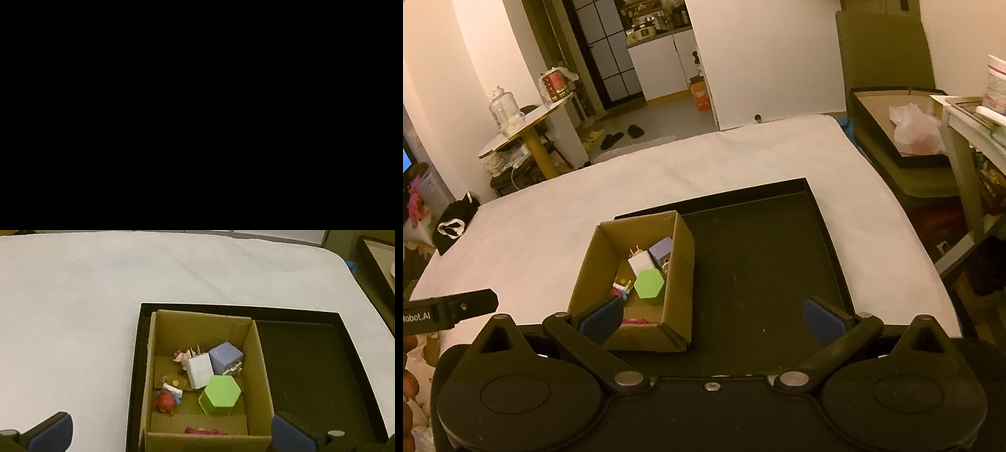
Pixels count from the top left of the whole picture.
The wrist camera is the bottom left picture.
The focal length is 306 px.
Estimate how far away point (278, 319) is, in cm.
57.0
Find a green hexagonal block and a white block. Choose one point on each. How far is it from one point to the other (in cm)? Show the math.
Green hexagonal block: at (218, 395), depth ≈ 39.5 cm
White block: at (199, 371), depth ≈ 43.4 cm
Gap in the image plane ≈ 3.5 cm
Depth gap = 43.4 - 39.5 = 3.9 cm
Total distance = √(gap in the image plane² + depth gap²) = √(3.5² + 3.9²) = 5.2 cm
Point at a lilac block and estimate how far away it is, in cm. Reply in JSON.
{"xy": [225, 355], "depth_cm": 44.5}
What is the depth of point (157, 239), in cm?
80.3
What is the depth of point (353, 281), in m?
0.723
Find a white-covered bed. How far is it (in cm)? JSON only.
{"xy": [11, 314], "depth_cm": 56.7}
